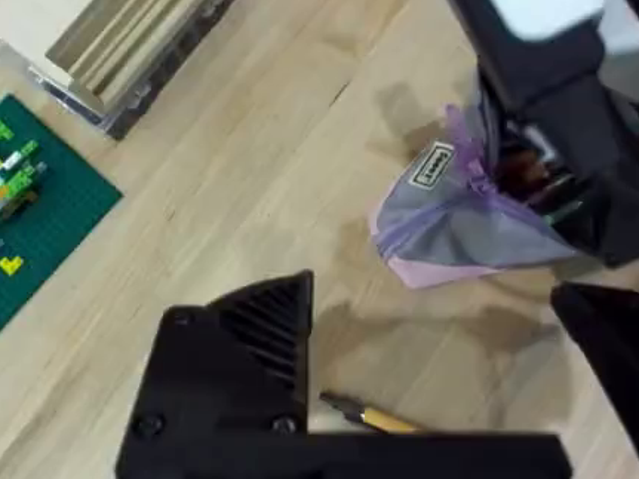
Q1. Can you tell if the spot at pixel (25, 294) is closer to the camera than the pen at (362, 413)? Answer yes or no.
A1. No.

